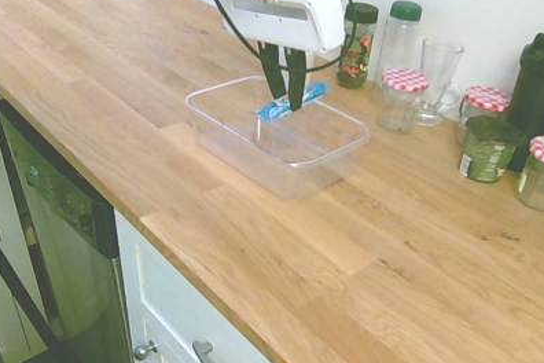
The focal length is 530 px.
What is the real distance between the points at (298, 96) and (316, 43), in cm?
11.3
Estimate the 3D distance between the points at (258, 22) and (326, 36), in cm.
11.8
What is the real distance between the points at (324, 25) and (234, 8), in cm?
16.5
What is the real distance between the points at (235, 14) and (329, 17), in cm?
16.4
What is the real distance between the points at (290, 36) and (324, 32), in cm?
6.1
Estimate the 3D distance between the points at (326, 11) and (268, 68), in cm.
14.8
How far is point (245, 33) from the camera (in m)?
0.75
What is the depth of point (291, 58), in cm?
71.8
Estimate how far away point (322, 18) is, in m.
0.64
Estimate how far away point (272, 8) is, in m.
0.69
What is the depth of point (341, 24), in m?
0.66
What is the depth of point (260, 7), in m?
0.70
